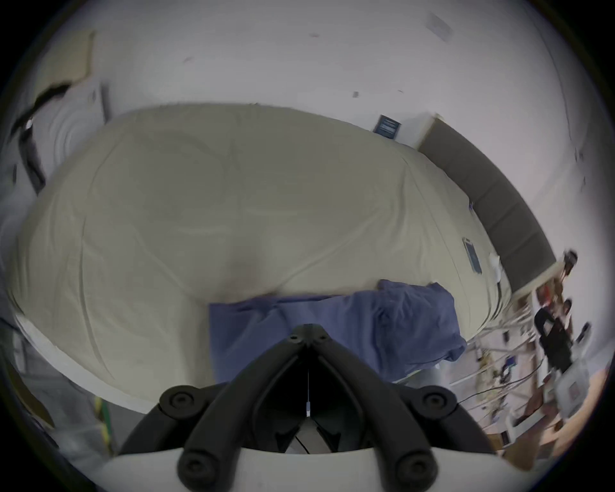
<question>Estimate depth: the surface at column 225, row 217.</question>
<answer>~27.3 centimeters.</answer>
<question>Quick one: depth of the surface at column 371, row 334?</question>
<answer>~24.0 centimeters.</answer>
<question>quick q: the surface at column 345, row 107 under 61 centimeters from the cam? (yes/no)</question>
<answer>No.</answer>
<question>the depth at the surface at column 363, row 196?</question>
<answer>~44.3 centimeters.</answer>
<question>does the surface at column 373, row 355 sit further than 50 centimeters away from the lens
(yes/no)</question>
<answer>No.</answer>
